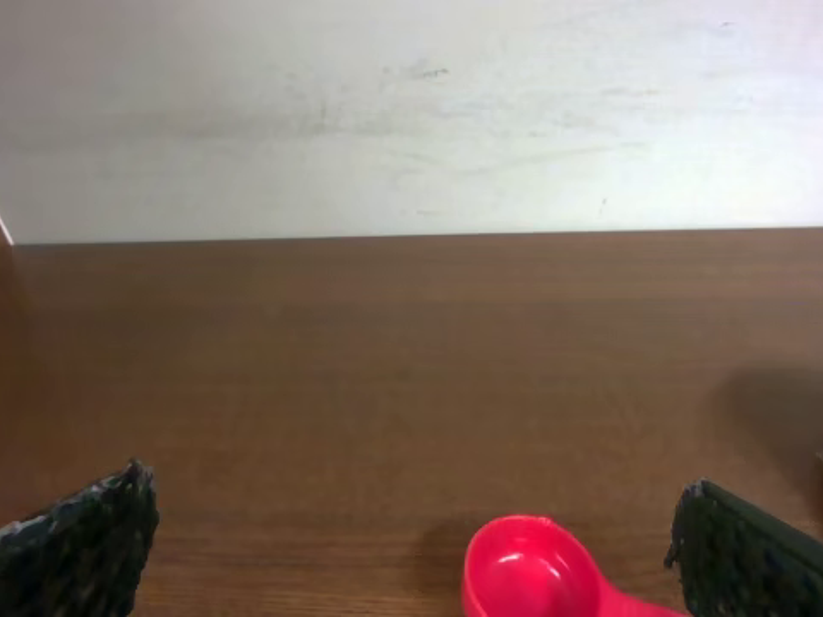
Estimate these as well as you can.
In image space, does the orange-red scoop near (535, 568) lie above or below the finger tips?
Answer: below
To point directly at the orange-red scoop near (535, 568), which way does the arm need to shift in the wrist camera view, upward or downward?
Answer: down
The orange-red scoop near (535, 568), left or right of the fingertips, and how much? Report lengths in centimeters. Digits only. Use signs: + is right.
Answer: +5.1
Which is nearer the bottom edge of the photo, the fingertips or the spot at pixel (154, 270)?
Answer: the fingertips
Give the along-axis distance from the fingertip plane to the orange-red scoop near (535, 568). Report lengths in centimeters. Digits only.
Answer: 10.4
